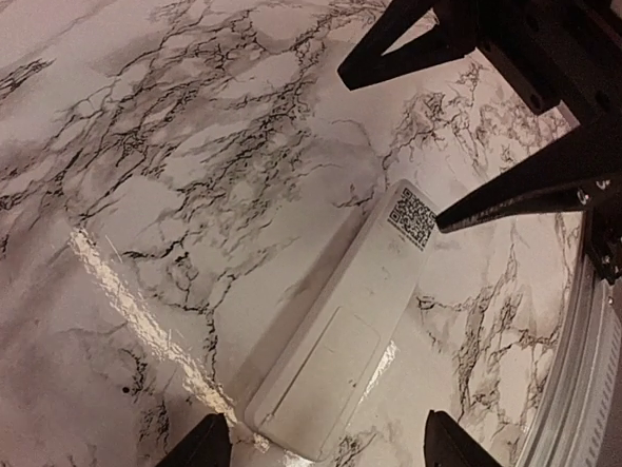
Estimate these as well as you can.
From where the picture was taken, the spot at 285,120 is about 8.0 inches away.
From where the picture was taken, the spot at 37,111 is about 5.7 inches away.
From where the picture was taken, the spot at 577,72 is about 3.6 inches away.
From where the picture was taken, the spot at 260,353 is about 5.8 inches away.
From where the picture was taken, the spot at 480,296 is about 8.4 inches away.
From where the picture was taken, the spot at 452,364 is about 7.2 inches away.
